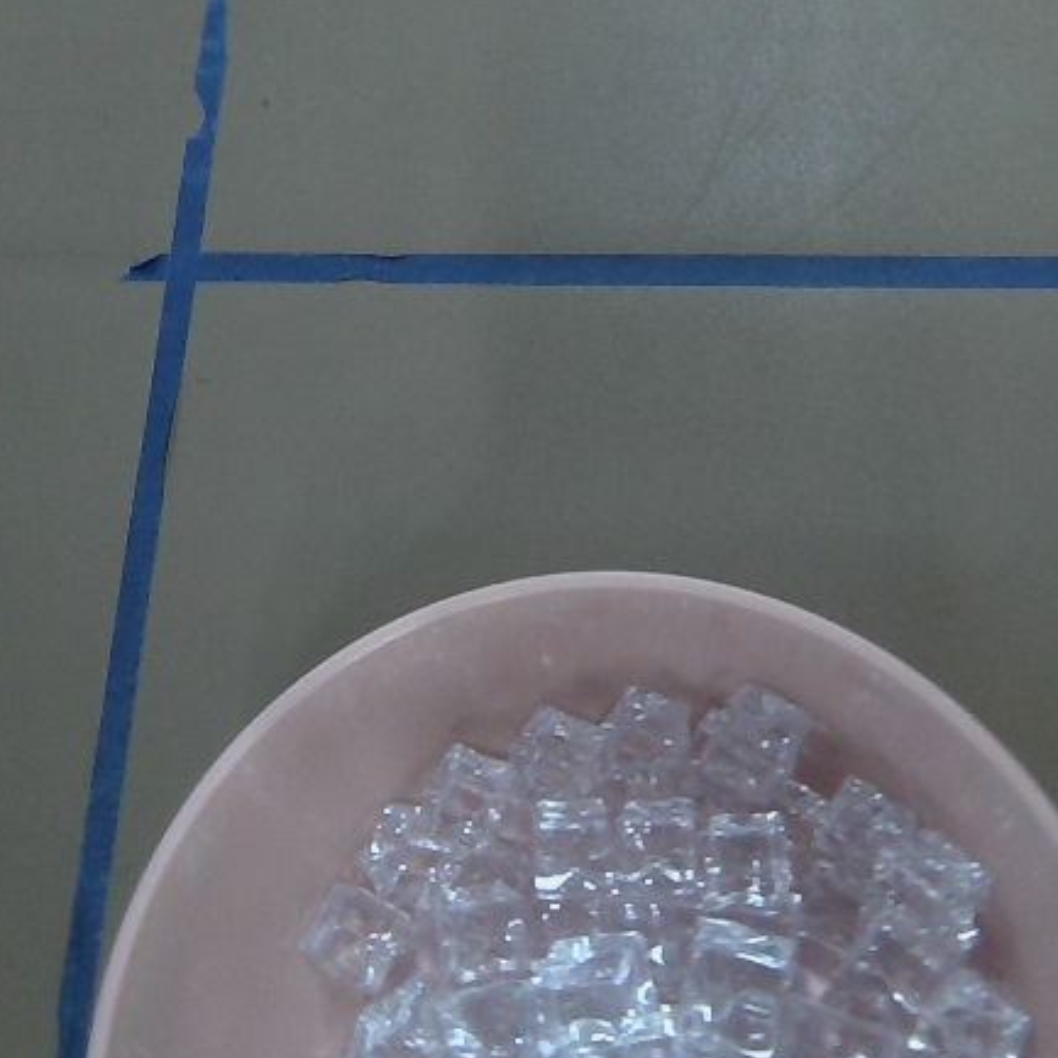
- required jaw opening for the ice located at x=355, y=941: 24 millimeters
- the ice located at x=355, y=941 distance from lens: 277 millimeters
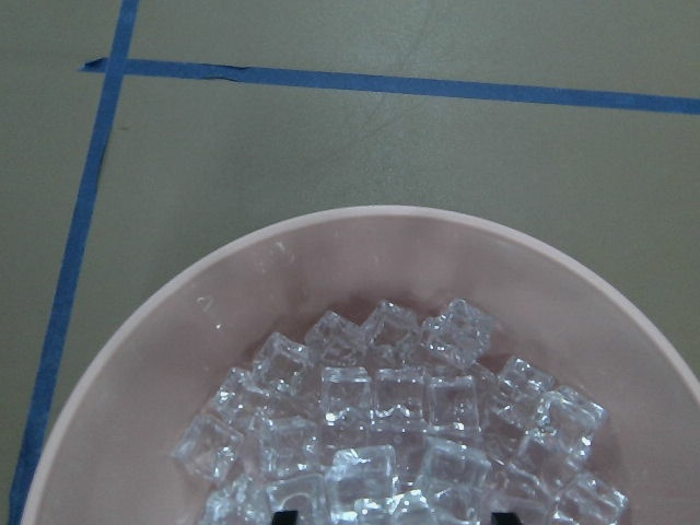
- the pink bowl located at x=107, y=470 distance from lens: 163 millimeters
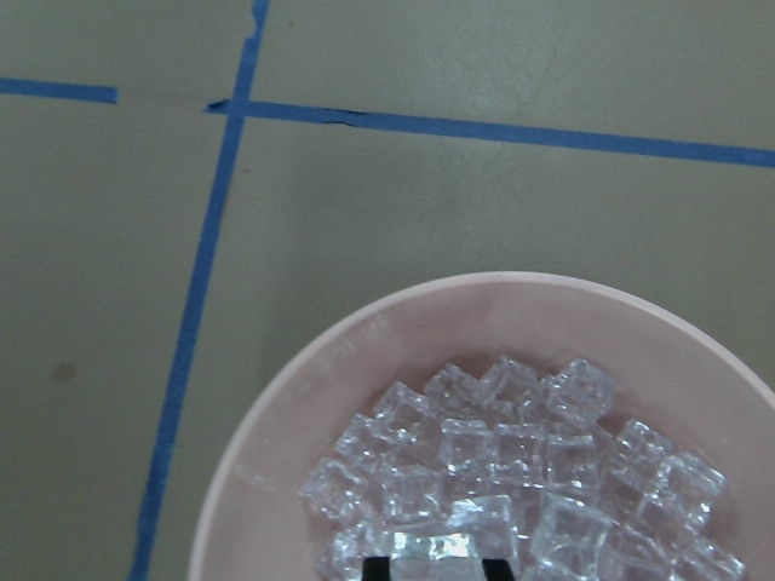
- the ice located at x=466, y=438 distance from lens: 235 millimeters
